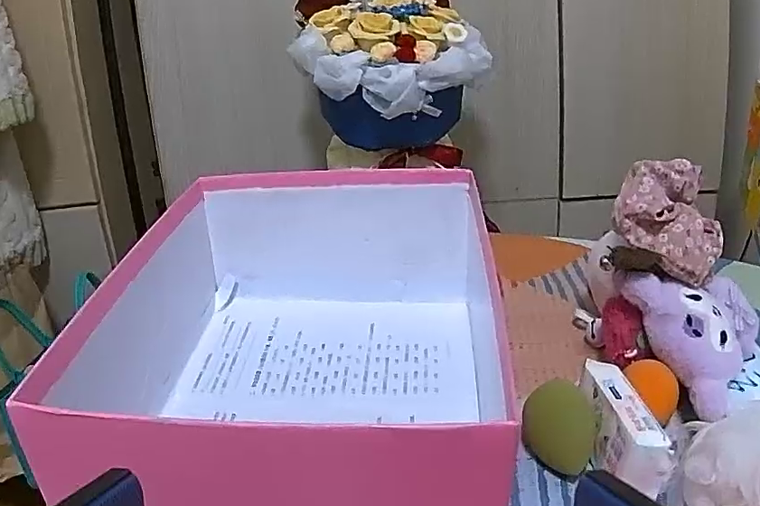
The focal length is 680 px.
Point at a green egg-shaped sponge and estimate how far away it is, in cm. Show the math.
Position in the image: (558, 423)
Edges: (541, 462), (579, 387)
Size in the image = sqrt((579 - 541)^2 + (462 - 387)^2) = 84 px
Real size ≈ 4.6 cm
Distance = focal length * real size / size in the image = 680 * 4.6 / 84 = 37.2 cm
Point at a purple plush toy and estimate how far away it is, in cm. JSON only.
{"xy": [698, 329], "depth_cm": 36.4}
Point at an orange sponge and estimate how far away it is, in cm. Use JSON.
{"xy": [658, 386], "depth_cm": 36.4}
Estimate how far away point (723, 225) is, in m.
1.183
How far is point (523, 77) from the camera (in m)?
1.063
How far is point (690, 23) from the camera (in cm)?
101.0
